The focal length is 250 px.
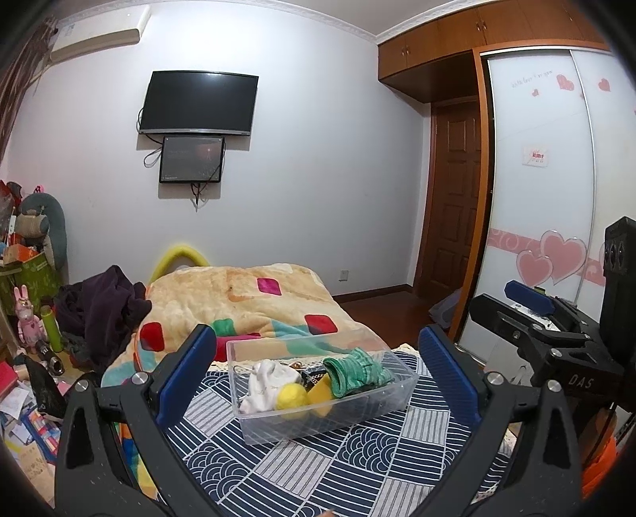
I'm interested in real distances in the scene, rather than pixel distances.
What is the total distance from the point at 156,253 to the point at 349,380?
1.523m

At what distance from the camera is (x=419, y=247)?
93.36 inches

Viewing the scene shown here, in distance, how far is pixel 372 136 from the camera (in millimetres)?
1865

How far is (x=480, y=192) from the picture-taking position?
44.68 inches

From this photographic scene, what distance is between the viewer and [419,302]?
2.282 metres

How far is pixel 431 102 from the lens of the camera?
1.952 m

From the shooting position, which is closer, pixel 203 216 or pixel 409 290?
pixel 203 216

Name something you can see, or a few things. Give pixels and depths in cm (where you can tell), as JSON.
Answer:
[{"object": "yellow ball", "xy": [291, 396], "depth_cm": 25.6}, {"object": "green striped garment", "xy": [354, 372], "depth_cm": 29.7}, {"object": "blue-and-white patterned cloth", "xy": [318, 473]}, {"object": "orange patchwork blanket", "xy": [247, 302], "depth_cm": 75.9}, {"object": "storage bin", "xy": [318, 398], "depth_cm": 28.3}, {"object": "dark clothing", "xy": [103, 310]}]

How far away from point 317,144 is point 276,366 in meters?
1.657

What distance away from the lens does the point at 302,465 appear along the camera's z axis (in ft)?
0.723

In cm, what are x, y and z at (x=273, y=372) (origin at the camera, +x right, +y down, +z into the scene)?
(-6.6, 17.0, 33.0)

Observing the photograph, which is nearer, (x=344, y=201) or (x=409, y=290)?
(x=344, y=201)

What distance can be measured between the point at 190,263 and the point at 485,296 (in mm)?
1617

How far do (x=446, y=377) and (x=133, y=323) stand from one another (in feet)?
2.620

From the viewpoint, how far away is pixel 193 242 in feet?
4.743

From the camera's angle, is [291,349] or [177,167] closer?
[291,349]

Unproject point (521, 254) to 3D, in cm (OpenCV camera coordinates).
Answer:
(109.0, -1.4, 97.6)

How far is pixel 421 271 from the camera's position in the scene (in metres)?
2.354
